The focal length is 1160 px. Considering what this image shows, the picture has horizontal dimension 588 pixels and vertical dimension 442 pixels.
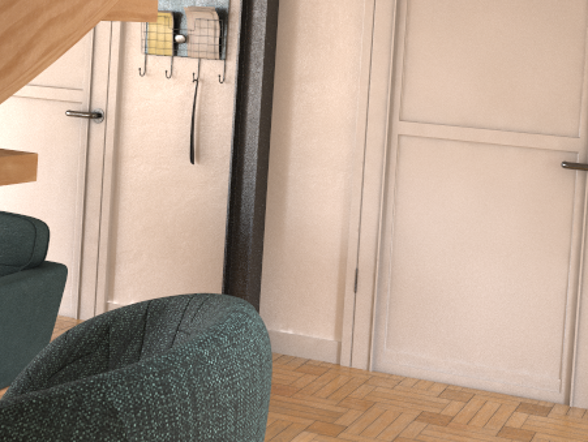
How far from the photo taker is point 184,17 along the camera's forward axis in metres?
5.48

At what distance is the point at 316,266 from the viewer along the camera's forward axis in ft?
17.7

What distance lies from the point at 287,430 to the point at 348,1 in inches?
74.9

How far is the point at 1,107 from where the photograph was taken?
19.6 feet

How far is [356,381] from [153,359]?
313cm

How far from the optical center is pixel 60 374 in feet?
9.16

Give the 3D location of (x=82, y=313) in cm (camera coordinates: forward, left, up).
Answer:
(590, 104, -45)

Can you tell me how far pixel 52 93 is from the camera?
582 cm

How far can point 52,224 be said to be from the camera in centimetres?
593

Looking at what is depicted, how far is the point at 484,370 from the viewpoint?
512 centimetres

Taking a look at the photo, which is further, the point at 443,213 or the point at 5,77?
the point at 443,213

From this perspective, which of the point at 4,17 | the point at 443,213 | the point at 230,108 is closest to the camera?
the point at 4,17

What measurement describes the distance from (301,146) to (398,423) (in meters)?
1.37

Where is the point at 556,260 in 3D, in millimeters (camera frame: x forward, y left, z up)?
(4932, -1116, -166)

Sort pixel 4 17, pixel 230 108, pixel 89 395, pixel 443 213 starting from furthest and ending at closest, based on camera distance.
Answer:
pixel 230 108, pixel 443 213, pixel 89 395, pixel 4 17

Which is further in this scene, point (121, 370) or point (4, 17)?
point (121, 370)

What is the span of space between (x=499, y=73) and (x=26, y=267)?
2110mm

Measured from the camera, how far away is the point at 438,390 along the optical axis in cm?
509

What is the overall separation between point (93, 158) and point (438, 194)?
1.77m

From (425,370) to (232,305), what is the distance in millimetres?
2932

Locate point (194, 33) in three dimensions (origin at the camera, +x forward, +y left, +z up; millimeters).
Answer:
(5439, 471, 887)

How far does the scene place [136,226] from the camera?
5746mm

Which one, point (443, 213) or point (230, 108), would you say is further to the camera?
point (230, 108)
